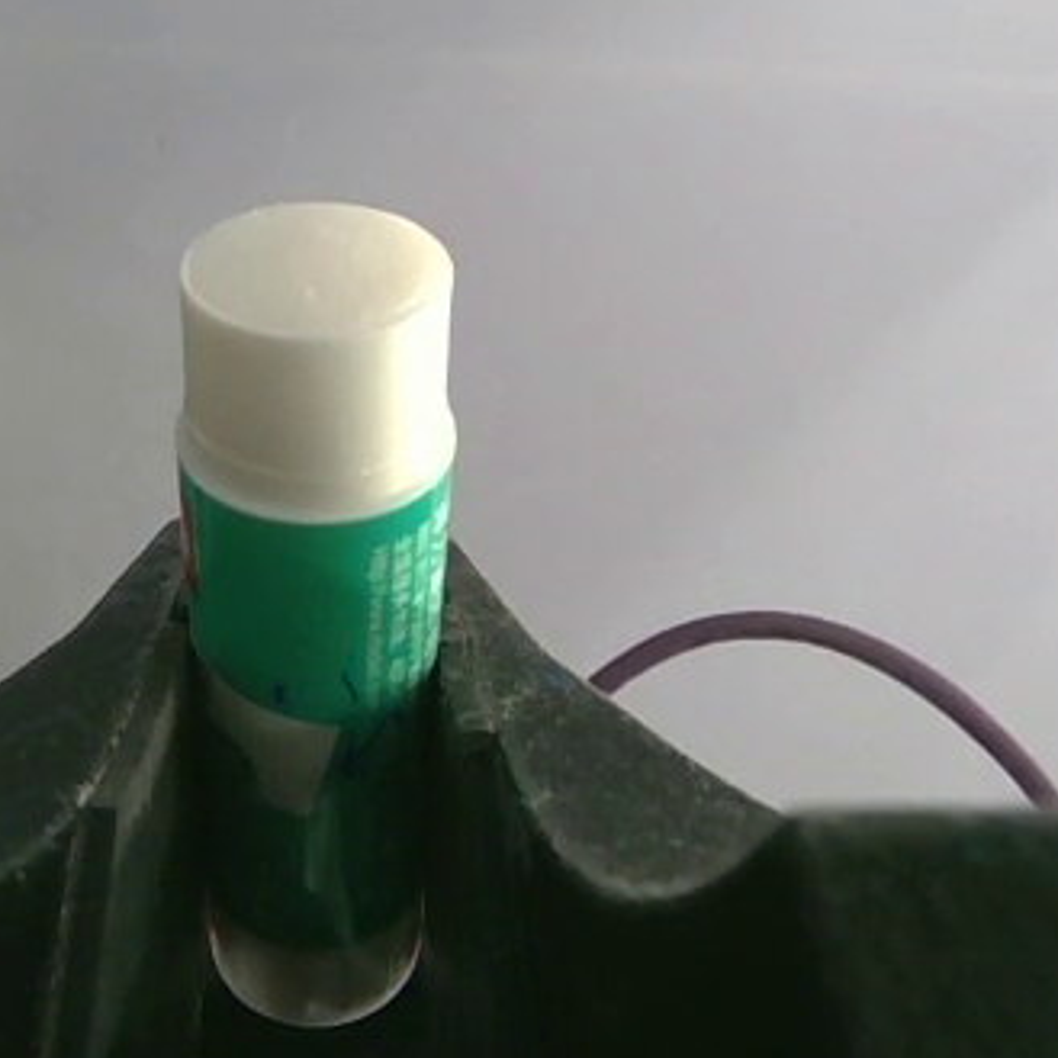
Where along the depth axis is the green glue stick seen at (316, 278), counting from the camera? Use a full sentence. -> From the lens, the green glue stick seen at (316, 278) is about 87mm away.
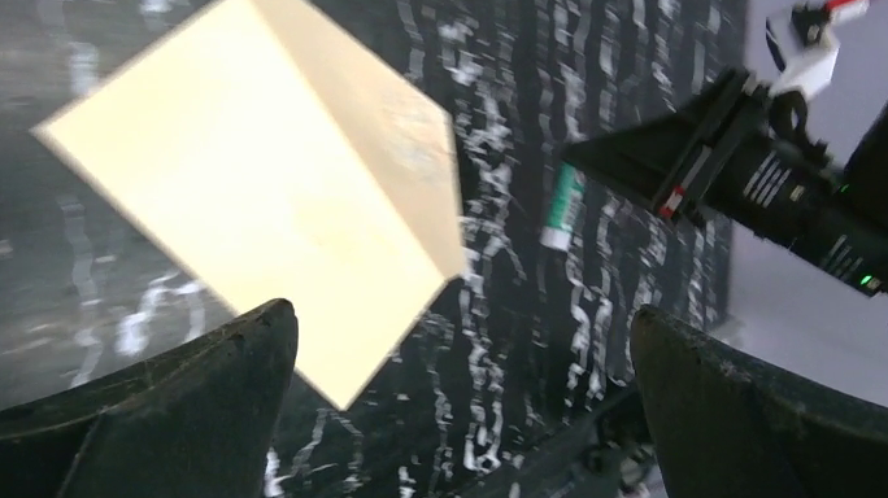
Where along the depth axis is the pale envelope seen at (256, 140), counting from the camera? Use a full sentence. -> From the lens, the pale envelope seen at (256, 140) is about 288mm away.
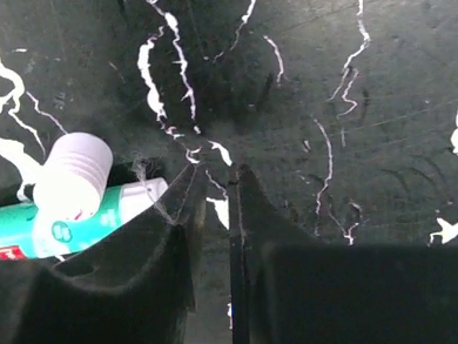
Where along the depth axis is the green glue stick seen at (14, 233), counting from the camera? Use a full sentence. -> From the lens, the green glue stick seen at (14, 233) is about 166mm away.
